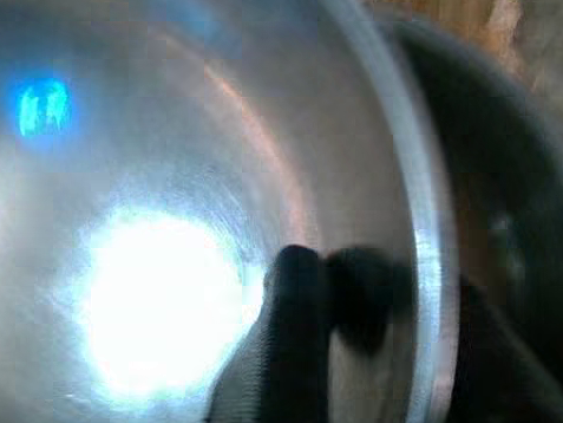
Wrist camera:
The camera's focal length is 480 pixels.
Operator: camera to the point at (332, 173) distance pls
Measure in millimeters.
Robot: Around 96 mm
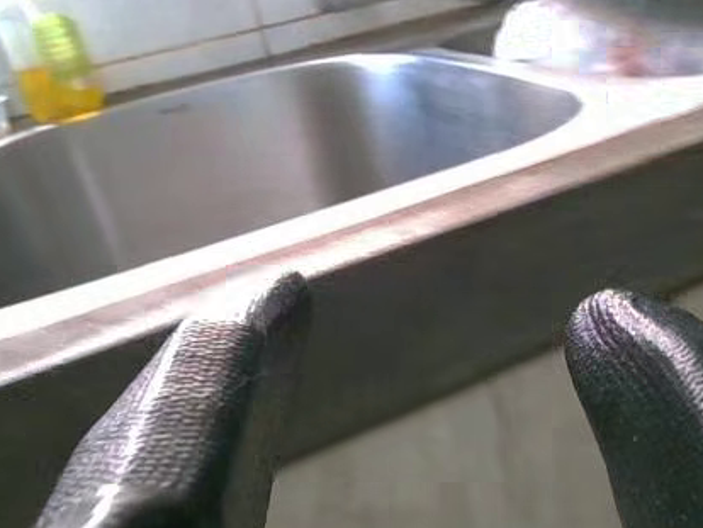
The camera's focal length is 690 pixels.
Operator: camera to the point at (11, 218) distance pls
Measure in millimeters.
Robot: Around 613 mm
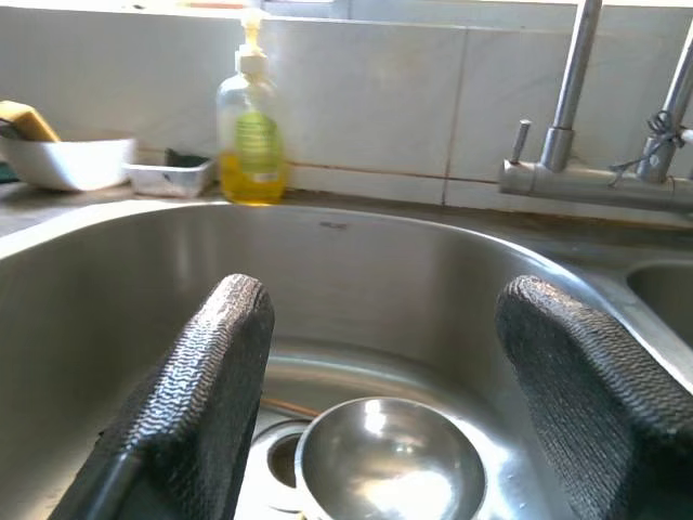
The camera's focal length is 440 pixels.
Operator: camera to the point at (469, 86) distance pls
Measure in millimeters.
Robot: Around 454 mm
